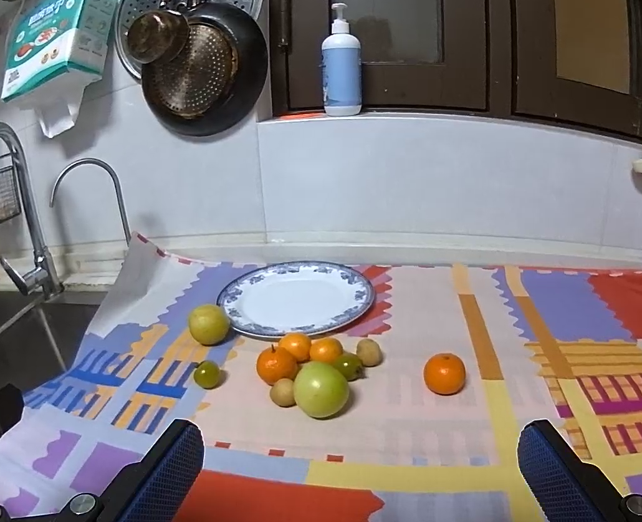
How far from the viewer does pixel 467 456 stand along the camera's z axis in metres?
0.264

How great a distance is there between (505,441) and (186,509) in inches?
10.54

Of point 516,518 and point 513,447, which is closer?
point 516,518

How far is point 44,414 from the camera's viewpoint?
0.330 m

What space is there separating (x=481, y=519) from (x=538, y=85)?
2.067ft

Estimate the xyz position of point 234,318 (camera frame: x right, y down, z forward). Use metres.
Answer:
(-0.113, 0.072, 0.484)

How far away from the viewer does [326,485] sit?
255 millimetres

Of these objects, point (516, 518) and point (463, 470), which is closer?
point (516, 518)

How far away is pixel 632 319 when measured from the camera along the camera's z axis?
42.2 centimetres

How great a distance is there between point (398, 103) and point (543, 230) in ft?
1.038

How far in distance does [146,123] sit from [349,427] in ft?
1.964

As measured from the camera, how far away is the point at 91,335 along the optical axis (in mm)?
517

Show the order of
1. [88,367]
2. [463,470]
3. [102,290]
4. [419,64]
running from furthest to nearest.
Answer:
[102,290]
[419,64]
[88,367]
[463,470]

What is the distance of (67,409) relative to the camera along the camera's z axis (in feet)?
1.116

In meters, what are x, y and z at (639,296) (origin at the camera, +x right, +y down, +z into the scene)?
(0.519, 0.042, 0.469)

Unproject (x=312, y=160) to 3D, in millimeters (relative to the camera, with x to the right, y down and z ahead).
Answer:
(-15, -157, 588)

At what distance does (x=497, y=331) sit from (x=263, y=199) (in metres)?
0.413

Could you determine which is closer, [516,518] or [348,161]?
[516,518]

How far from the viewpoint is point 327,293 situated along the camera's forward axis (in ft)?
1.795

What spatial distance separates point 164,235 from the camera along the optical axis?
2.257ft

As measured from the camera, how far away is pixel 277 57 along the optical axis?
59.2 cm

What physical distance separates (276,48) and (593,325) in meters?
0.652

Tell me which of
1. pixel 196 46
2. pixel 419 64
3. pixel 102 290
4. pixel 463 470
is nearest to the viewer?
pixel 463 470
